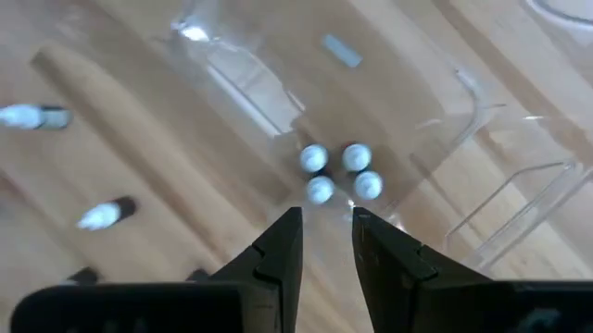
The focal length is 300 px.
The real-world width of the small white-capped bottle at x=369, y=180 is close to 1.8 centimeters.
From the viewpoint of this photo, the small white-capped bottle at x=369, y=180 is 20.0 centimeters away.
